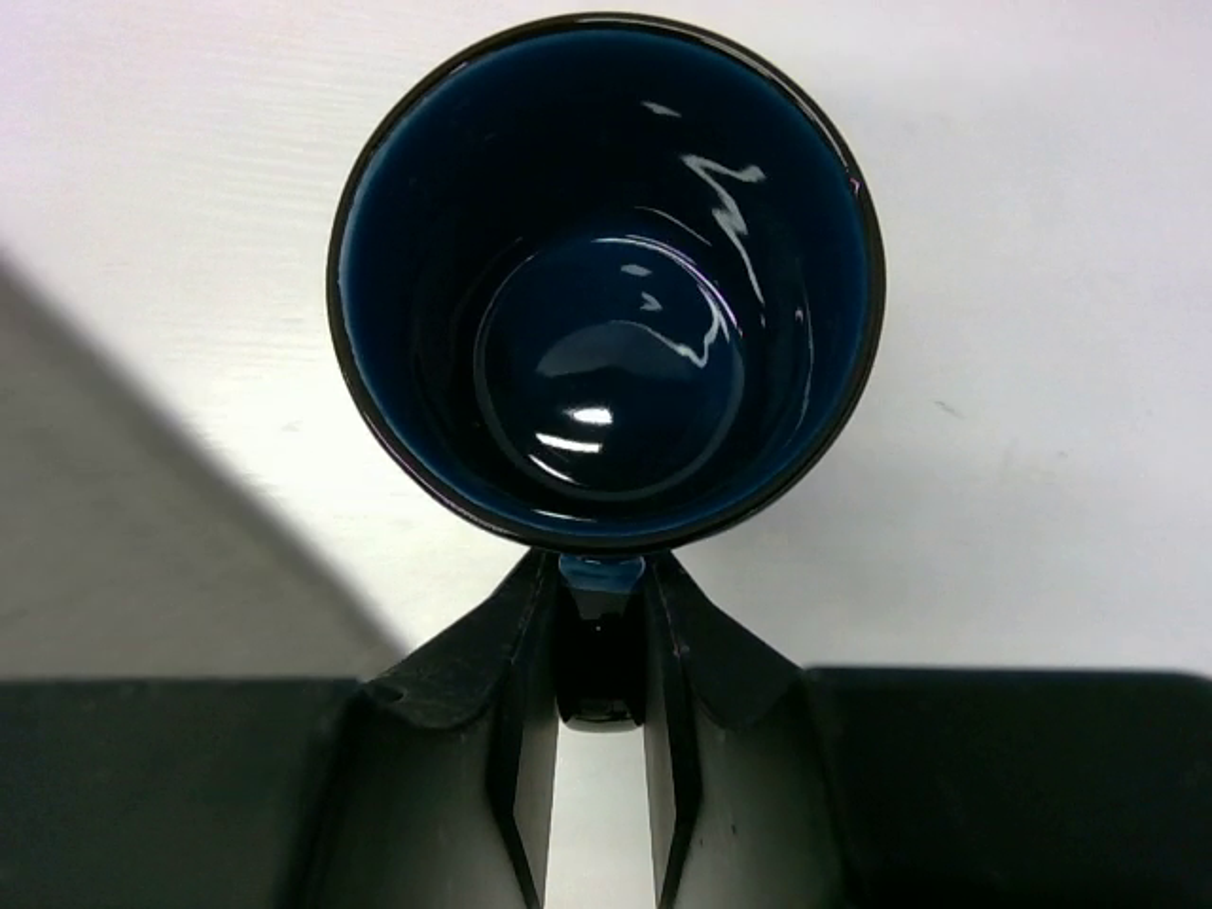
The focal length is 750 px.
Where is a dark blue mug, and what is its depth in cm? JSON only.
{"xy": [606, 285], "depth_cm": 16.9}
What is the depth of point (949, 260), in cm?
27.4
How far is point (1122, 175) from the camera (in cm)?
27.8
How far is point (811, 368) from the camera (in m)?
0.130
